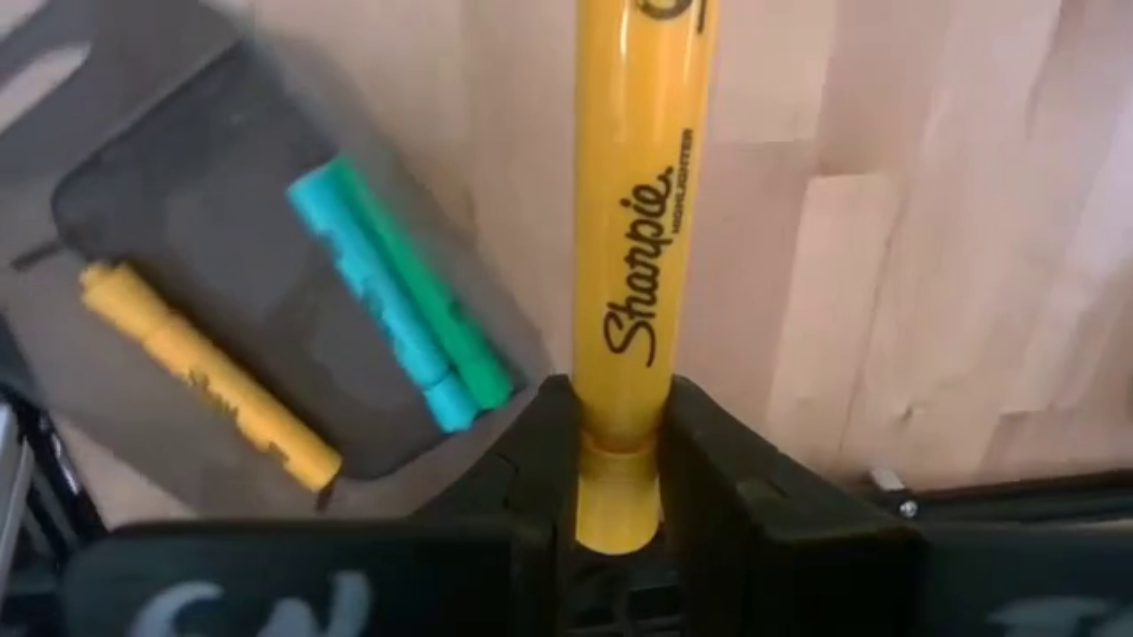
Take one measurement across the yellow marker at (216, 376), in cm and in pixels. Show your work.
True size ≈ 12.1 cm
Endpoints: (87, 270), (336, 474)
Size in pixels = √((336 − 87)² + (474 − 270)²) = 322 px
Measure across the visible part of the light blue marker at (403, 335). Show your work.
True size ≈ 11.8 cm
Endpoints: (305, 177), (461, 428)
Size in pixels = √((461 − 305)² + (428 − 177)²) = 296 px
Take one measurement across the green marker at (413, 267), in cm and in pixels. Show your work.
True size ≈ 11.5 cm
Endpoints: (342, 156), (502, 404)
Size in pixels = √((502 − 342)² + (404 − 156)²) = 295 px
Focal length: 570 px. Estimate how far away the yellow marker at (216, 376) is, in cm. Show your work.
Depth = focal length × true size / size in pixels = 570 × 12.1 / 322 = 21.4 cm
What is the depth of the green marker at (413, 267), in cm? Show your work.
Depth = focal length × true size / size in pixels = 570 × 11.5 / 295 = 22.2 cm
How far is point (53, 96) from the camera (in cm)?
19.4
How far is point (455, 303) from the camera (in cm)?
22.5
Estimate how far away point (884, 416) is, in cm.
30.2
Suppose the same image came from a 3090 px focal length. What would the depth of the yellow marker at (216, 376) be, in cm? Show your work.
Depth = focal length × true size / size in pixels = 3090 × 12.1 / 322 = 116.1 cm
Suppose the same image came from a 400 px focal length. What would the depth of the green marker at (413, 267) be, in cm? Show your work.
Depth = focal length × true size / size in pixels = 400 × 11.5 / 295 = 15.6 cm
